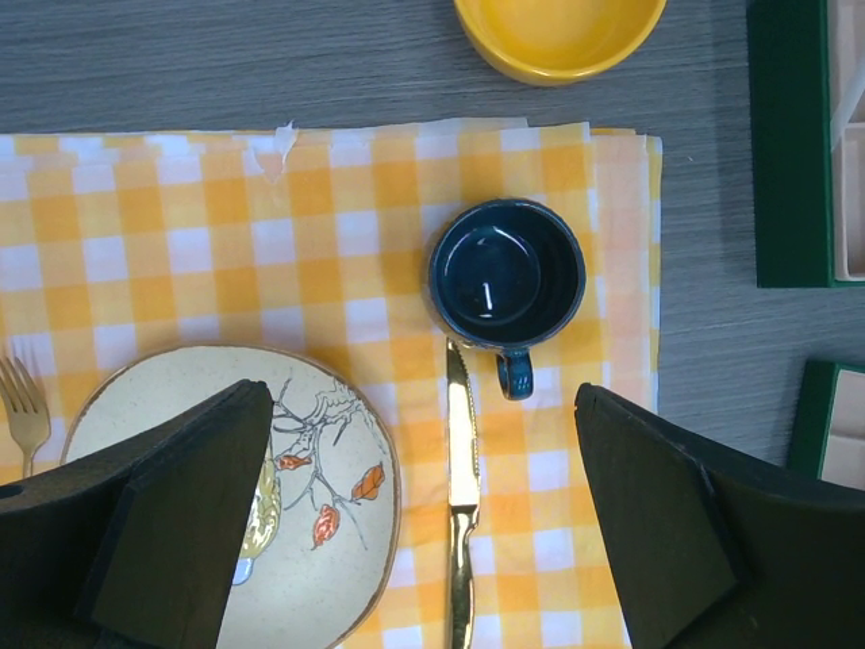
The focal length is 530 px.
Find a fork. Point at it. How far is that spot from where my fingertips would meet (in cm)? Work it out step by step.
Where the fingertips would meet: pixel (421, 392), depth ≈ 14.9 cm
Fork: pixel (25, 404), depth ≈ 31.5 cm
Ahead = object depth - fingertip depth = 31.5 - 14.9 = 16.6 cm
Right of the fingertips ≈ -24.2 cm
Down from the fingertips ≈ 2.8 cm
Straight-line distance = √(ahead² + right² + down²) = √(16.6² + (-24.2)² + 2.8²) = 29.5 cm
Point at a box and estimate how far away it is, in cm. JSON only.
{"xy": [827, 446], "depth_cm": 33.7}
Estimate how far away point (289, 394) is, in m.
0.311
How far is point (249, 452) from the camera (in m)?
0.130
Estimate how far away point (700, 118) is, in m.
0.322
